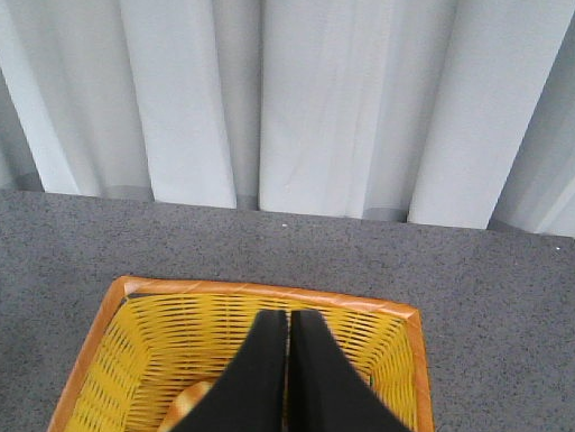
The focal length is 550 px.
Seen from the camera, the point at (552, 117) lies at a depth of 57.2 centimeters.
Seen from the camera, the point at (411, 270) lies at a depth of 61.9 centimeters.
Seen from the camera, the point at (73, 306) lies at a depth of 56.7 centimeters.
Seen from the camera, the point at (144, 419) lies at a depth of 48.0 centimeters.
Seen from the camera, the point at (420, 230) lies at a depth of 66.0 centimeters.
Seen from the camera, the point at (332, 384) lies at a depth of 8.1 centimeters.
